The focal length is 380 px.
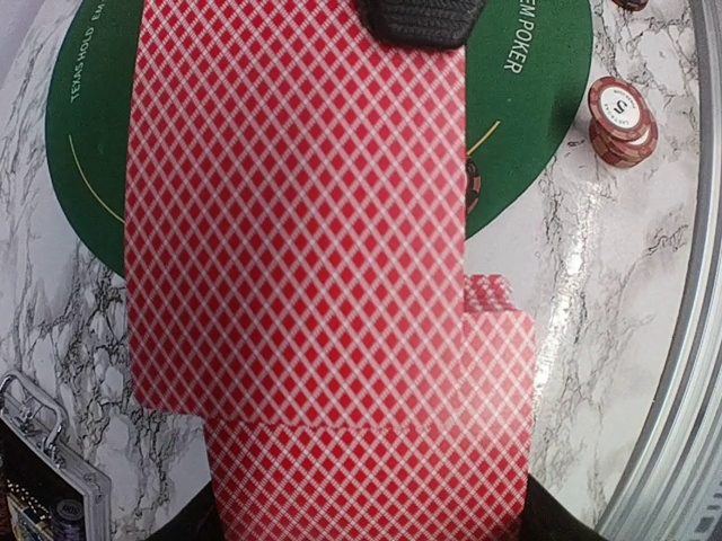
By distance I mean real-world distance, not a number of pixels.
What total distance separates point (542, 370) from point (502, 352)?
16.0 centimetres

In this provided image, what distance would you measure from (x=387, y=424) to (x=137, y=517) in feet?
1.042

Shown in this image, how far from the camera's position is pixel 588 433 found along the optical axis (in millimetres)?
194

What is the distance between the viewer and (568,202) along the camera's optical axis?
0.198 metres

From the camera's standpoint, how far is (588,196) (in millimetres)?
196

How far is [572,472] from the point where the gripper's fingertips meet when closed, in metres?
0.177

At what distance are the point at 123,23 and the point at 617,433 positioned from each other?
1.662 feet

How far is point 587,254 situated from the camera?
196 millimetres

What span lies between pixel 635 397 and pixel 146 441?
0.339 m

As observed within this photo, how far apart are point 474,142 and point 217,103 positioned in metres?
0.178

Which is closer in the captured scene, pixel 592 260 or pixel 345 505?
pixel 345 505

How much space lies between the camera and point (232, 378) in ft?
0.198

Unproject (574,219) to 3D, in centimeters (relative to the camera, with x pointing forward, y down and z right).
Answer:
(19.7, -3.4, 12.0)

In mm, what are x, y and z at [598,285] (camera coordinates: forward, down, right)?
(195, 4, 135)

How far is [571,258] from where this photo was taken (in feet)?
0.648

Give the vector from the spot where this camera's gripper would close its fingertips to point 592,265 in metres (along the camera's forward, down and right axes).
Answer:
(0.103, -0.060, 0.130)

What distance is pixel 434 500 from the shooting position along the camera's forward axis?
63 mm

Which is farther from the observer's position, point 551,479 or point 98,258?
point 98,258

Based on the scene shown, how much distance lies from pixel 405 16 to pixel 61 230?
32.8 cm

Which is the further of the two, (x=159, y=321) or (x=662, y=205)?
(x=662, y=205)

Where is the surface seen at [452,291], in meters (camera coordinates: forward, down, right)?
(0.060, 0.002, 0.014)

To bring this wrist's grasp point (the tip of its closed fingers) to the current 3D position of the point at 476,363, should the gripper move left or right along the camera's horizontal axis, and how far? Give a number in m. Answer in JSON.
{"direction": "right", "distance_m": 0.018}

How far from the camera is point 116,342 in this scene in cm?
23.7

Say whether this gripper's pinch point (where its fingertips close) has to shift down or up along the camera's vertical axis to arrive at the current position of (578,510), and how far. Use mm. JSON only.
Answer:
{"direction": "down", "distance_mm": 100}

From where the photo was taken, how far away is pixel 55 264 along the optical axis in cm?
24.8
